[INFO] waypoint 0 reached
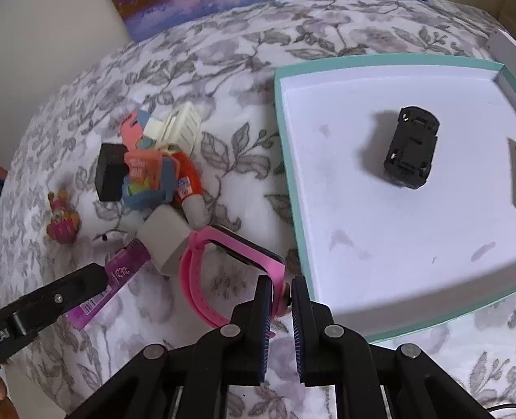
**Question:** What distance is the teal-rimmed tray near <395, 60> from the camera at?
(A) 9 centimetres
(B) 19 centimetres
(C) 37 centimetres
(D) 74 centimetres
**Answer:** B

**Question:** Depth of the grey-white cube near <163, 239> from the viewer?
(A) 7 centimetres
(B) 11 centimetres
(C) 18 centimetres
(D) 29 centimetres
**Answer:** C

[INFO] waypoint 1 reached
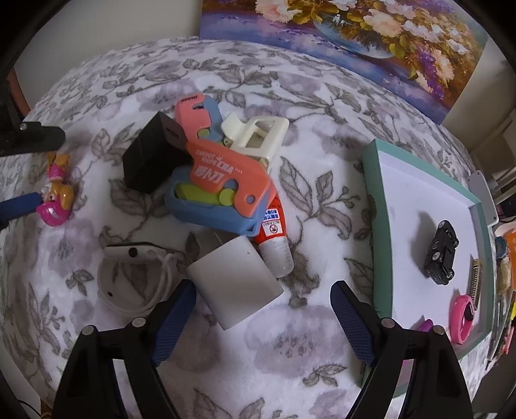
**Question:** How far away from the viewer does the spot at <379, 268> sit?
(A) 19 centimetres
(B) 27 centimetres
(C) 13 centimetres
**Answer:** C

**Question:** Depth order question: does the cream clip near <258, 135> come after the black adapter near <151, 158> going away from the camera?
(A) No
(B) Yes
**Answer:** B

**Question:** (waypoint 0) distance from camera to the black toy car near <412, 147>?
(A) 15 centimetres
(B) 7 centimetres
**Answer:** A

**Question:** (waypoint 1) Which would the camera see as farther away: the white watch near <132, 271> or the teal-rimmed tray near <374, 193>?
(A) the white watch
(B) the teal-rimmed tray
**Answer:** B

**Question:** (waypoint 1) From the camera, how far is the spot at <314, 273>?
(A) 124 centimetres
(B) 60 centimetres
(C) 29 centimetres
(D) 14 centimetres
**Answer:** D

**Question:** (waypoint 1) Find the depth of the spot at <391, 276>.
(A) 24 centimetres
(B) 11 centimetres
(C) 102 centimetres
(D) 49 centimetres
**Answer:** B

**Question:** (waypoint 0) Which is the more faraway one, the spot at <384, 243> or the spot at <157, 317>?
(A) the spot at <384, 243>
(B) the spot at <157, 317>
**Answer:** B

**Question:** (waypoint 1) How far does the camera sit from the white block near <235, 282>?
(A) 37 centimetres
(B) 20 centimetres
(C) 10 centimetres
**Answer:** C

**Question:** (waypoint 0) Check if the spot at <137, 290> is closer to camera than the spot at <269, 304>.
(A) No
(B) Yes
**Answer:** A

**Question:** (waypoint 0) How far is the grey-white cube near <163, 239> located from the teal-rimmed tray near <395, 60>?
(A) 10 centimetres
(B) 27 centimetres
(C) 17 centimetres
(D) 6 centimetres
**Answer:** B

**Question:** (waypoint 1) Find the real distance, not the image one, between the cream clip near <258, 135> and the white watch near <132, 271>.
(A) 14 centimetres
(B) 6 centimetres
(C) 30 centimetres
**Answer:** A

